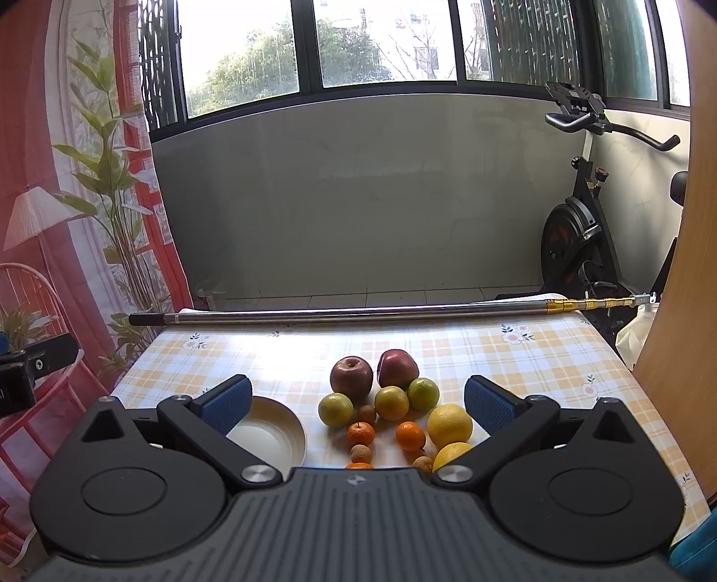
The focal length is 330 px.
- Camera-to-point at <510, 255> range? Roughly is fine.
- 1.5 m
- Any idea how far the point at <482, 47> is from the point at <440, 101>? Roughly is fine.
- 0.5 m
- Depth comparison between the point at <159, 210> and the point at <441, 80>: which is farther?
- the point at <441, 80>
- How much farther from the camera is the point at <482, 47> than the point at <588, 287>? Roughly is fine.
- 0.4 m
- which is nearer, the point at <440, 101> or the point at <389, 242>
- the point at <440, 101>
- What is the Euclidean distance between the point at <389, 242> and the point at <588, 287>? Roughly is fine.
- 1.0 m
